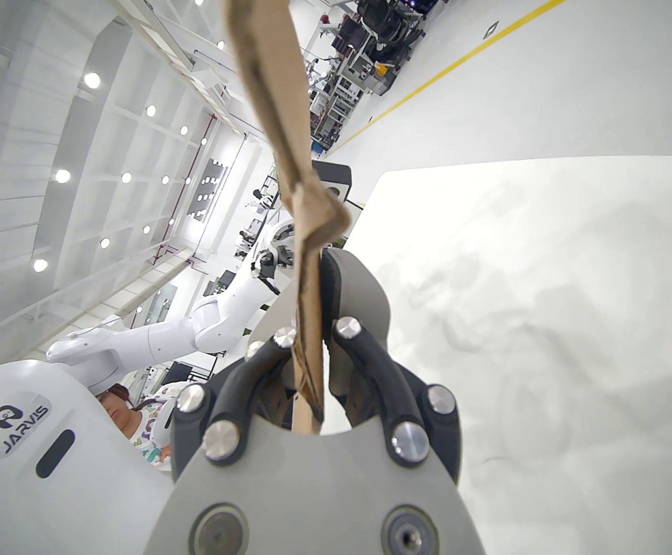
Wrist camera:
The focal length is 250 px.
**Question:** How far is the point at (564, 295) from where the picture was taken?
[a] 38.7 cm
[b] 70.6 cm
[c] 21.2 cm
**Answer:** [c] 21.2 cm

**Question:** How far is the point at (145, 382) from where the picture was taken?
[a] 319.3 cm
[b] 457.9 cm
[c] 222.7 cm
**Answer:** [b] 457.9 cm

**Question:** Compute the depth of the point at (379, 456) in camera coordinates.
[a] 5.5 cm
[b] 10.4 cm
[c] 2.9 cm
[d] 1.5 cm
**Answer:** [a] 5.5 cm

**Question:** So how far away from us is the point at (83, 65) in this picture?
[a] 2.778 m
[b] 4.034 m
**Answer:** [a] 2.778 m

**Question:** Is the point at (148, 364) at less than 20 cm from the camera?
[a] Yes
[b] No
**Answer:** [b] No

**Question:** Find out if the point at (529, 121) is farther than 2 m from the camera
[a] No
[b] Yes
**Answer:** [a] No

